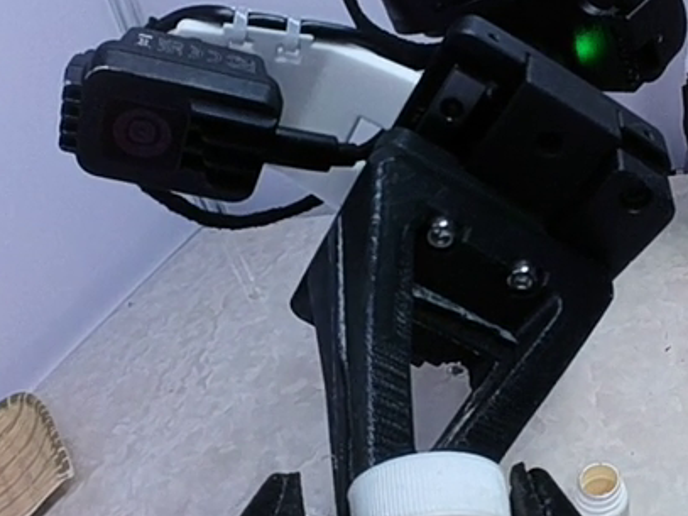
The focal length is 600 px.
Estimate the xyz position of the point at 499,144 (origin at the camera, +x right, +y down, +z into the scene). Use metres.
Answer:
(0.035, -0.025, 0.130)

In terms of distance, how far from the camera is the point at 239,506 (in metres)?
0.406

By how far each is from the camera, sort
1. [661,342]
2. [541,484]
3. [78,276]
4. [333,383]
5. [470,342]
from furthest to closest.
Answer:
1. [78,276]
2. [661,342]
3. [470,342]
4. [333,383]
5. [541,484]

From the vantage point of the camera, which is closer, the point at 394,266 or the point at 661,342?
the point at 394,266

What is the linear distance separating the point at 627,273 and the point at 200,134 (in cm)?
42.6

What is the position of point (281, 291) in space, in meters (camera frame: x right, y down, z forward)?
(-0.069, 0.038, 0.661)

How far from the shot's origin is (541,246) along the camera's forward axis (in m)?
0.130

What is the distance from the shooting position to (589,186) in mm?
127

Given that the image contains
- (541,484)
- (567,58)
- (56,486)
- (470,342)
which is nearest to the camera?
(541,484)

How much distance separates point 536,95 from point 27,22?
31.41 inches

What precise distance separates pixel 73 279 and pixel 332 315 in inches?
28.83

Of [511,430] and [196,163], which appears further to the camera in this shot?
[196,163]

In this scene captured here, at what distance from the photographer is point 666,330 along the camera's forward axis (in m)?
0.392

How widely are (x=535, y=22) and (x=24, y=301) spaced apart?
705 millimetres

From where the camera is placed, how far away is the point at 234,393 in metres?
0.529

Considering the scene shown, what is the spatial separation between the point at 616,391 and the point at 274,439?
258mm

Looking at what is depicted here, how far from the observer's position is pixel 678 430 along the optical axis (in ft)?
1.042

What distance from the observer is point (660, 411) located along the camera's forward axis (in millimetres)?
337

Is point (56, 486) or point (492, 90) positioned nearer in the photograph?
point (492, 90)

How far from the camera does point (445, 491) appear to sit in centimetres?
8.4

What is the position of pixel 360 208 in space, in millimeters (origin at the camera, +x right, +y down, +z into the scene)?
(4, -11, 130)

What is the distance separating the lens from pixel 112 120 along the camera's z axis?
5.29 inches

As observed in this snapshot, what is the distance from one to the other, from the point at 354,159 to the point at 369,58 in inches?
1.09
